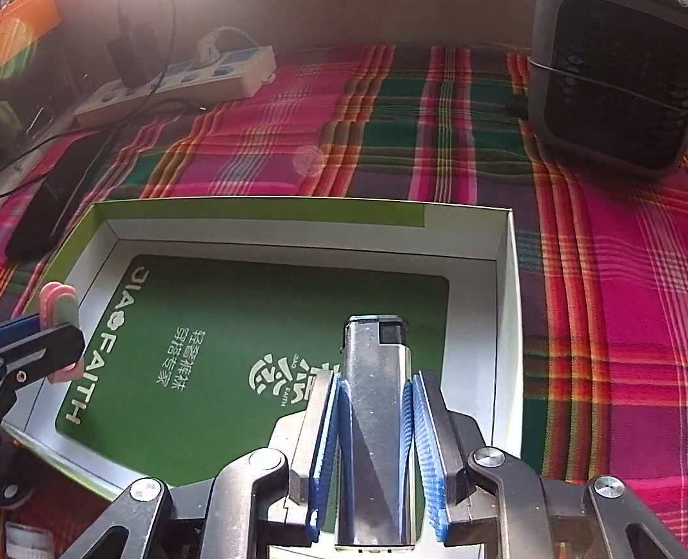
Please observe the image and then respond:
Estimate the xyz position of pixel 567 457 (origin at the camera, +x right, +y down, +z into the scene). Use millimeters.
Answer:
(87, 70, 127)

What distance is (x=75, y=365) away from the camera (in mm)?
153

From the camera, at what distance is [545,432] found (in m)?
0.14

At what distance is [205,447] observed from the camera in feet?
0.50

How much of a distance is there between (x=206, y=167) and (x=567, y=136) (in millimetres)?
250

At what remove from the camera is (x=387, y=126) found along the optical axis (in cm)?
27.1

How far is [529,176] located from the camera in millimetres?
221

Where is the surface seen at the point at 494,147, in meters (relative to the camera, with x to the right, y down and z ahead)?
(0.100, -0.089, 0.243)

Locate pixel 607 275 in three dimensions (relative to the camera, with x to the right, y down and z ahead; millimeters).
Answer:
(134, -2, 171)

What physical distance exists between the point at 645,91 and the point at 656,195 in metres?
0.08

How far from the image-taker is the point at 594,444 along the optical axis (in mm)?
127

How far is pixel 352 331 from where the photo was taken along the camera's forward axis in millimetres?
136

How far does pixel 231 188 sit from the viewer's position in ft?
0.83

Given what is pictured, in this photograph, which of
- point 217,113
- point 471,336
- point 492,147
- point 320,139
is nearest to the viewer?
point 471,336

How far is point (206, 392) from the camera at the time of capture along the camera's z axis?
167mm

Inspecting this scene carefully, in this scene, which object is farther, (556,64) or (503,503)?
(556,64)

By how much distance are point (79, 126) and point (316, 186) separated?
1.265 feet

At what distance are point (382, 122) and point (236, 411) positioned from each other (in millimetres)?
220

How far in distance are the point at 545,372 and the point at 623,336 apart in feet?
0.15

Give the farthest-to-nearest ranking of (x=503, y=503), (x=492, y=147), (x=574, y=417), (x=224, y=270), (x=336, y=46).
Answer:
(x=336, y=46) > (x=492, y=147) > (x=224, y=270) > (x=574, y=417) > (x=503, y=503)

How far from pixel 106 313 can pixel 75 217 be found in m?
0.13
